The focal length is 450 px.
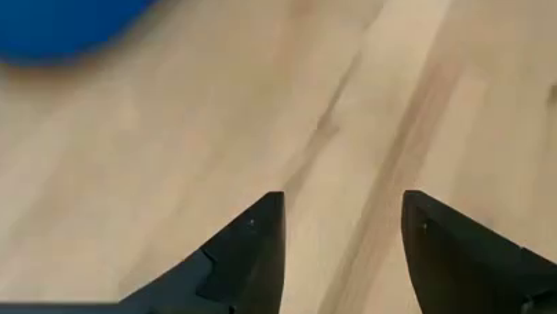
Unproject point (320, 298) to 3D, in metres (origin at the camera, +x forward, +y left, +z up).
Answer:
(0.232, -0.022, -0.073)

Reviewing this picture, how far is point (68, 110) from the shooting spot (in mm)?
262

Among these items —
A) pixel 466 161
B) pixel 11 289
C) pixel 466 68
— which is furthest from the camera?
pixel 466 68

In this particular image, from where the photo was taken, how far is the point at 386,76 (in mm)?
306

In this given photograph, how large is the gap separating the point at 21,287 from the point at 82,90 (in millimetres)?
114

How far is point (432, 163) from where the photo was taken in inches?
10.98

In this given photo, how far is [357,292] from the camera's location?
236 millimetres

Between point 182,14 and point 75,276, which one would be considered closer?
point 75,276

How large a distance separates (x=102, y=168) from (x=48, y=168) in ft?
0.090

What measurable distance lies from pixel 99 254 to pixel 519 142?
0.879 feet

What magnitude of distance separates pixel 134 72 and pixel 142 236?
10.6cm

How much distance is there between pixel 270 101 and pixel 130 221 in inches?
4.33

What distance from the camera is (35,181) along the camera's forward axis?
0.789 feet

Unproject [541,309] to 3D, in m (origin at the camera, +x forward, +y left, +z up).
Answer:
(0.054, -0.033, -0.019)

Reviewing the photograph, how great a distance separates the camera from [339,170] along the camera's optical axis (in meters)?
0.268

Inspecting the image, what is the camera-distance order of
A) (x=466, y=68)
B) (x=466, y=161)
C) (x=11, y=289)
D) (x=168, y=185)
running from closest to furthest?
(x=11, y=289), (x=168, y=185), (x=466, y=161), (x=466, y=68)

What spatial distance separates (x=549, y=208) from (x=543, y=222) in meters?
0.012

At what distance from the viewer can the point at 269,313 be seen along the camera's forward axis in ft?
0.284

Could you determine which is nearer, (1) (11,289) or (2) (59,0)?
(1) (11,289)

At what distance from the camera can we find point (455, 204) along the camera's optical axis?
267mm

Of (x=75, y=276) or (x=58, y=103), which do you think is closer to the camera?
(x=75, y=276)

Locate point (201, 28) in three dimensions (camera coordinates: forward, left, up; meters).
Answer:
(0.304, 0.052, 0.088)

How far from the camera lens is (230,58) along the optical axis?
11.62 inches
